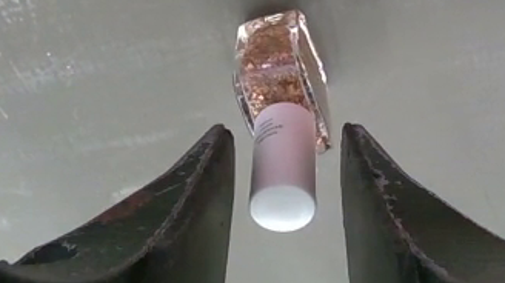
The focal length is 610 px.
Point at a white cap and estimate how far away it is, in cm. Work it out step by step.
Location: (284, 153)
Endpoints: (282, 103), (282, 231)
Size in pixels = 231 - 103 = 128 px
Physical size ~ 3.2 cm
Distance from the camera = focal length * physical size / size in pixels = 610 * 3.2 / 128 = 15.2 cm
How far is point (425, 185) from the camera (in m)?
0.224
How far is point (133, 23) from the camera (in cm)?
18.5
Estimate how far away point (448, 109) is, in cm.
20.6
